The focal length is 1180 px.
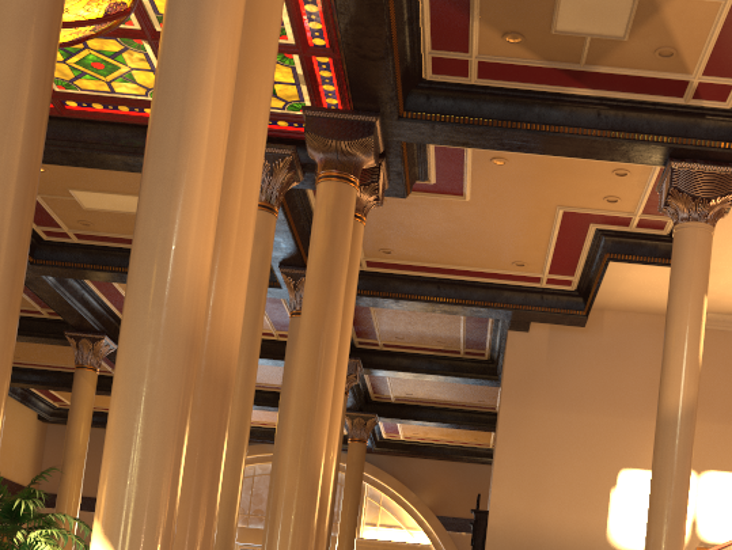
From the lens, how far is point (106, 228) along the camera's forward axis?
15.3m

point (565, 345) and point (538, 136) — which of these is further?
point (565, 345)

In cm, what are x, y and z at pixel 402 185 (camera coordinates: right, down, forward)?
(35, -84, 1204)

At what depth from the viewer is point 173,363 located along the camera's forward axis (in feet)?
17.3

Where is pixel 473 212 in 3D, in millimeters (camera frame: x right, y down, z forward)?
(1156, -656, 13293)

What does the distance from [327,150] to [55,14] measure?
4912 millimetres

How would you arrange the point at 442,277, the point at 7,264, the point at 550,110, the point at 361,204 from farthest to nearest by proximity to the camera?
the point at 442,277 > the point at 361,204 > the point at 550,110 > the point at 7,264

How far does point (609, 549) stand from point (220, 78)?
11191 mm

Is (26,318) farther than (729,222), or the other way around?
(26,318)

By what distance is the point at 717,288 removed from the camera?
14908 millimetres

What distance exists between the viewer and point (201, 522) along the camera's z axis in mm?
5879

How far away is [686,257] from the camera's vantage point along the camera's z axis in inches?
415

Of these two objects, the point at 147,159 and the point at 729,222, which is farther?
the point at 729,222

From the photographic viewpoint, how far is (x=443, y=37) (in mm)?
9967

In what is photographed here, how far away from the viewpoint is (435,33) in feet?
32.6

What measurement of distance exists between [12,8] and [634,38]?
207 inches

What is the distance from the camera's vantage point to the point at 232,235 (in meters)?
6.31

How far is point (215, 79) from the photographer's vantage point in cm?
568

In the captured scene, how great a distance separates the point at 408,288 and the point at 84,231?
13.3ft

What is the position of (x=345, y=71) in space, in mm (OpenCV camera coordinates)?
(-170, -1569, 10128)

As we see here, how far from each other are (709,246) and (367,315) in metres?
7.58

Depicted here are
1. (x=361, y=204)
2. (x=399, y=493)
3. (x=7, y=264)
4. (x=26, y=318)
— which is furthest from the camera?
(x=399, y=493)

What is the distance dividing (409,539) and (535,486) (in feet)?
37.1
